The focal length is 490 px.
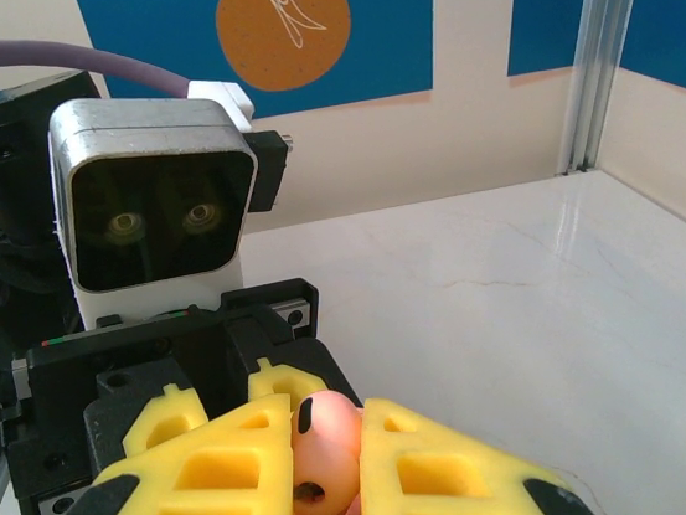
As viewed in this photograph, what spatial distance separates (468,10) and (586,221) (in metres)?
0.30

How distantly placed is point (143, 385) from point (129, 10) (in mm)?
551

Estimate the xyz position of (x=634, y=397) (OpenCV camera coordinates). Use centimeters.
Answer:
(22.5, 10.8, 38.4)

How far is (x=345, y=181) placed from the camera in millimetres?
710

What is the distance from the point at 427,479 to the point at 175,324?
9.5 centimetres

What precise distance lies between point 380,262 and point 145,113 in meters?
0.47

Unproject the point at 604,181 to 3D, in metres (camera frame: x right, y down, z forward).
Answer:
(0.355, -0.103, 0.669)

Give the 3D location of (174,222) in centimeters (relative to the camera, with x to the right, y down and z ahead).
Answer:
(-4.1, -0.8, 11.6)

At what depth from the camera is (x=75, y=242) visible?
0.345 feet

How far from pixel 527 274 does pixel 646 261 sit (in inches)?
4.97

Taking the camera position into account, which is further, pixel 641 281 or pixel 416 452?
pixel 641 281

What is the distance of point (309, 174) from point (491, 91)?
0.923 ft

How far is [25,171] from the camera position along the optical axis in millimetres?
173

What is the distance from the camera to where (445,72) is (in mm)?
655

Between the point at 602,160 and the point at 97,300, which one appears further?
the point at 602,160

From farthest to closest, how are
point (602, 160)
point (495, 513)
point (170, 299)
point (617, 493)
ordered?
point (602, 160), point (617, 493), point (170, 299), point (495, 513)

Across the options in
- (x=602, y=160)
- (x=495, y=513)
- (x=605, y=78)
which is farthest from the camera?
(x=602, y=160)

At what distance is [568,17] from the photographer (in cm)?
65.0

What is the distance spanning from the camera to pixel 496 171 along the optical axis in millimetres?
760

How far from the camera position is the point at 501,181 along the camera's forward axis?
0.77m

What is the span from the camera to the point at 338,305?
50.5 cm

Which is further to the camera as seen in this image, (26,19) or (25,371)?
(26,19)

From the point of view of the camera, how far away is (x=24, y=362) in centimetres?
12.7
